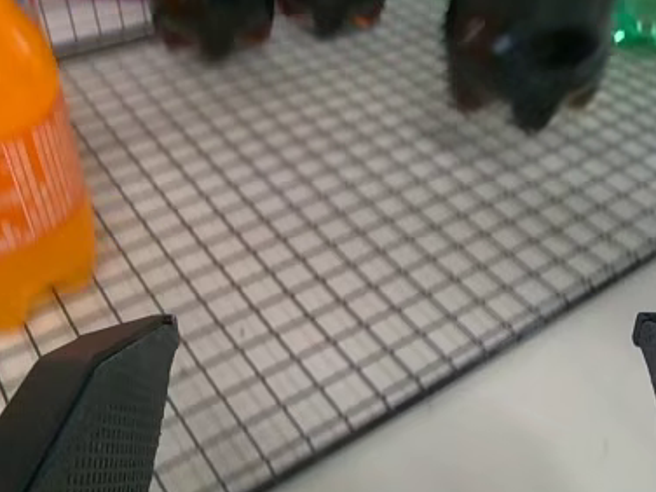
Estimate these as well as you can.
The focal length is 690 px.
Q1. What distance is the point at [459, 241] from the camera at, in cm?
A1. About 24.6 cm from the camera.

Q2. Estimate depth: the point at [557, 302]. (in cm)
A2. Approximately 22.3 cm.

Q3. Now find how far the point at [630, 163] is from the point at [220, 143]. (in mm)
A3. About 171 mm.

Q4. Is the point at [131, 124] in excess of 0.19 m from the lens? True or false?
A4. true

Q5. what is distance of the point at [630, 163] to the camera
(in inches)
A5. About 11.2 in from the camera.

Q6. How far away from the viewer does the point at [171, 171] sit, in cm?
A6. Estimated at 27.3 cm.

